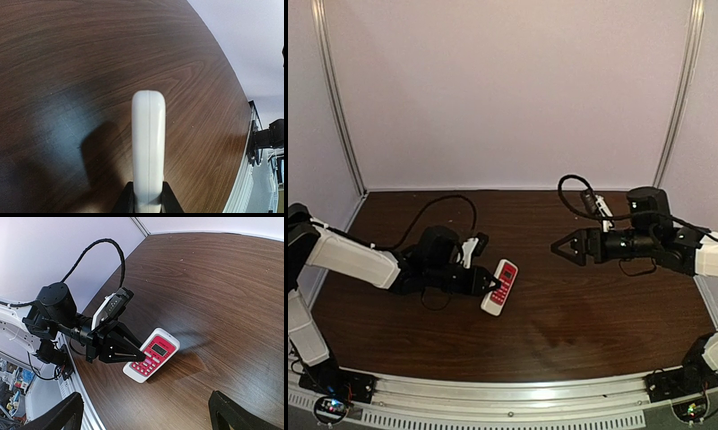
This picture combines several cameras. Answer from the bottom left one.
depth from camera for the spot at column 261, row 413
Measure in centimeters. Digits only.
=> 16.3
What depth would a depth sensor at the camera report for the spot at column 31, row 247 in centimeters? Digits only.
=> 47.9
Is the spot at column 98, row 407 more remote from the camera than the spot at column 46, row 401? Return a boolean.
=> False
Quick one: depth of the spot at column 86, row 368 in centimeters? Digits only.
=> 46.8
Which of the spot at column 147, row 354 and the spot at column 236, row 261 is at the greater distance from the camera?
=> spot at column 236, row 261
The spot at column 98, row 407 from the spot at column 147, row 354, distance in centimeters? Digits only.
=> 23.5
